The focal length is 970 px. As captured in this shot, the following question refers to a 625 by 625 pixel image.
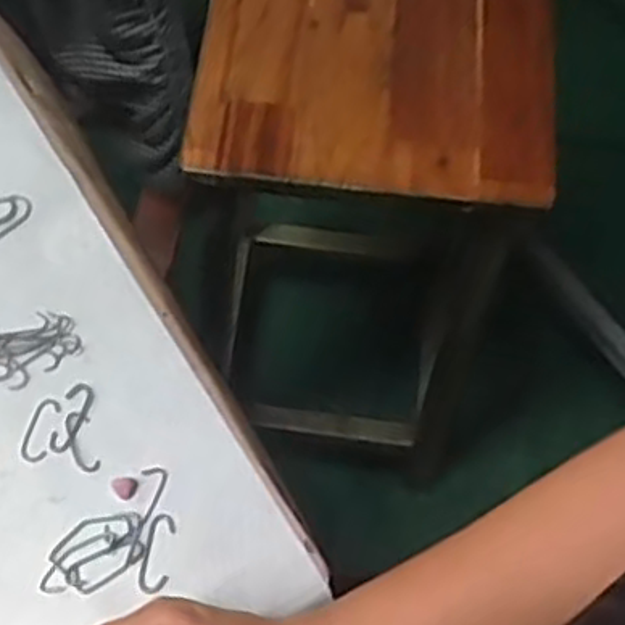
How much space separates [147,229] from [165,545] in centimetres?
97.6

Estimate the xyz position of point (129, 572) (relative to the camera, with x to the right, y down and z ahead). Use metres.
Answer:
(-0.085, 0.122, 0.441)

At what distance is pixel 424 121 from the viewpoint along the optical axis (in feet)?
2.656

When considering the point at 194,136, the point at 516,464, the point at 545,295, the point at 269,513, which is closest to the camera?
the point at 269,513

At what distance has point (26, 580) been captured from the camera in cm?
43.5

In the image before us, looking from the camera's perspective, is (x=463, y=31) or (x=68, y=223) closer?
(x=68, y=223)

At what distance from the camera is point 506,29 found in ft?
2.901

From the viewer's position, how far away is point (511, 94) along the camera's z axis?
2.794 feet

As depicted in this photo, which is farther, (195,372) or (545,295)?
(545,295)

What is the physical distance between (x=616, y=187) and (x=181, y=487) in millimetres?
1165

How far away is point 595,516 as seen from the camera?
40.6 cm

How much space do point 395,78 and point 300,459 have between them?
0.610 metres

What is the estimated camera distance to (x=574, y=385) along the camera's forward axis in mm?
1397

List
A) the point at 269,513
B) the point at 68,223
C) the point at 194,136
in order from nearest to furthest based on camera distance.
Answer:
the point at 269,513 < the point at 68,223 < the point at 194,136

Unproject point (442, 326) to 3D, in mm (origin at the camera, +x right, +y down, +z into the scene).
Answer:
(161, 19, 1242)

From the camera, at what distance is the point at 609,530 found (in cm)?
40.1

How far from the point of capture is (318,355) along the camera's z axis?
5.208ft

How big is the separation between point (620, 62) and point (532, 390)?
507 millimetres

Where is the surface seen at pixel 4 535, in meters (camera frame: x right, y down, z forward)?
(-0.147, 0.106, 0.445)

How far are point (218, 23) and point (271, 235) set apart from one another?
535 millimetres

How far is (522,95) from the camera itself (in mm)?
851

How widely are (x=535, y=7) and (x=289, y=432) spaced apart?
0.569 m

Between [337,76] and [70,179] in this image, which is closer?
[70,179]
